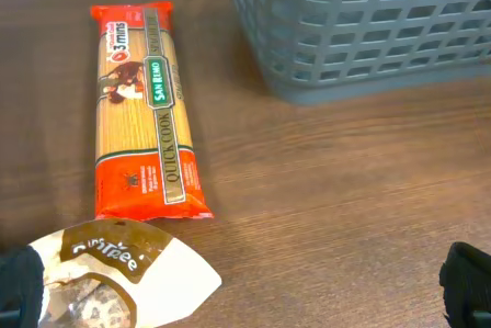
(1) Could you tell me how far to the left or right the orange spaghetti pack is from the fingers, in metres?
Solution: I'd say 0.113 metres to the left.
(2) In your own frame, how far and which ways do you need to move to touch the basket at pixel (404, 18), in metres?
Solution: That's 0.127 metres to the right, 0.031 metres up and 0.260 metres forward.
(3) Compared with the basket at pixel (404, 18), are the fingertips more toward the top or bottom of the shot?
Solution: The fingertips are closer to the bottom edge than the basket at pixel (404, 18).
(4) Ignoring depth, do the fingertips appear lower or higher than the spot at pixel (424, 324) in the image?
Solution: In the image, the fingertips appear higher than the spot at pixel (424, 324).
